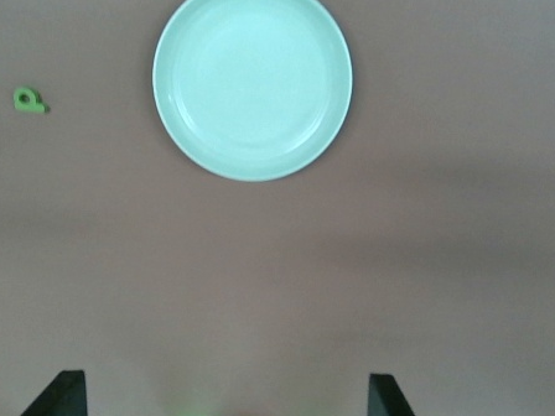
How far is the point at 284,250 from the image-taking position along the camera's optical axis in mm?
566

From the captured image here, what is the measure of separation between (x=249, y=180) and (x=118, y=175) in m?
0.15

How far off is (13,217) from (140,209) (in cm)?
15.3

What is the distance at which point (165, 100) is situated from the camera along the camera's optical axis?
48.4 centimetres

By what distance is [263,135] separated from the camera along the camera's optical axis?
0.51 metres

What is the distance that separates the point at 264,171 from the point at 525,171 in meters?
0.29

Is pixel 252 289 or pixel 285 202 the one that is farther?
pixel 252 289

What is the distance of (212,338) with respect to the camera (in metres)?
0.61

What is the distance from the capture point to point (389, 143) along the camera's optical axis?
52.2cm

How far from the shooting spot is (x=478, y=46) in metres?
0.49

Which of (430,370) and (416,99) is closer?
(416,99)

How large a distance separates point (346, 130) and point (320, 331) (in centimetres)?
25.5

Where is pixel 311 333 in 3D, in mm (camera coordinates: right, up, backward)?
(43, -159, -607)

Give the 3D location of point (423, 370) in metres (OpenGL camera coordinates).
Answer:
(0.189, -0.212, -0.627)

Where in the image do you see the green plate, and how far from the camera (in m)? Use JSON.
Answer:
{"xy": [253, 77], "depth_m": 0.491}

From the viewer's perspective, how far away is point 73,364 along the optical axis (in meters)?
0.62

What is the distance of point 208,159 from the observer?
0.51m

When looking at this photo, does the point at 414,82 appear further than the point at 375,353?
No
